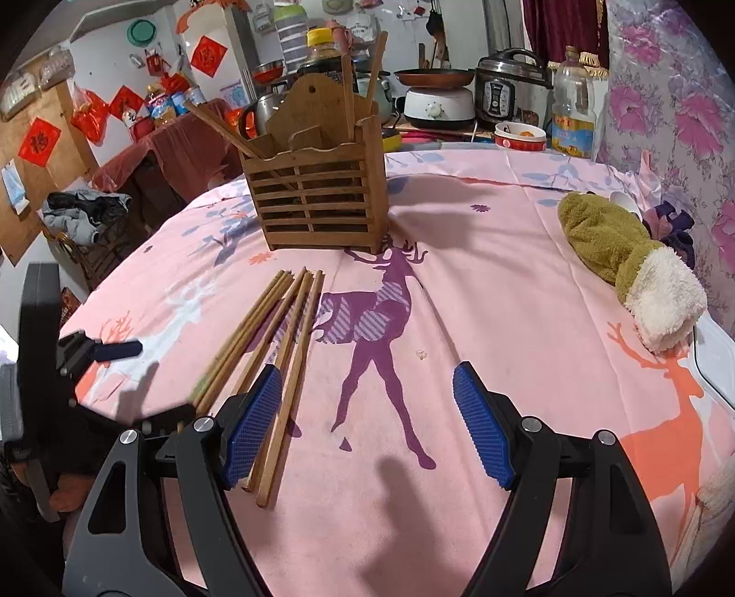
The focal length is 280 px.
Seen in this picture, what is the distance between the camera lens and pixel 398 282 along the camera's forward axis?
25.2 cm

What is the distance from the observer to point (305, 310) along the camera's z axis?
247mm

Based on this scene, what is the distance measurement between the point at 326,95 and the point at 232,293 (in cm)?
23.9

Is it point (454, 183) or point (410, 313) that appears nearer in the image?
point (410, 313)

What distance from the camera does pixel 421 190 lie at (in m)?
0.39

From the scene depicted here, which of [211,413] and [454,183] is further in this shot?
[454,183]

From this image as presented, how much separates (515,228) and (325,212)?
0.712 feet

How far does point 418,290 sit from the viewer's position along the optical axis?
23.9 cm

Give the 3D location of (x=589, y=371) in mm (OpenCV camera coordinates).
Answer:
(159, 56, 150)

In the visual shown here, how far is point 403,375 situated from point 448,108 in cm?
79.1

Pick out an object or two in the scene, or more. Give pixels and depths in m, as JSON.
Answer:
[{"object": "slatted wooden utensil holder", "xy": [317, 188], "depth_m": 0.269}, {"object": "rice cooker", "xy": [510, 92], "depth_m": 0.571}, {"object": "oil bottle", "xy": [572, 109], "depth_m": 0.402}, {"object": "pink tablecloth", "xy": [483, 321], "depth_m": 0.203}, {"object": "bowl", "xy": [519, 137], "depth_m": 0.449}]

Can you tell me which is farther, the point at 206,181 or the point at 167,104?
the point at 206,181

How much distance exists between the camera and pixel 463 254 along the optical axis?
26.7cm

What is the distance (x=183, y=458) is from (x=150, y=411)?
0.20 meters

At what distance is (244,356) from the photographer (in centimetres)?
21.5

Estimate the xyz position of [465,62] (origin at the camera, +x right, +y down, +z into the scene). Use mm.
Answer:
(718, -1689, 1458)

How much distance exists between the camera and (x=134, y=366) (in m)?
0.22

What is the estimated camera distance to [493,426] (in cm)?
7.3
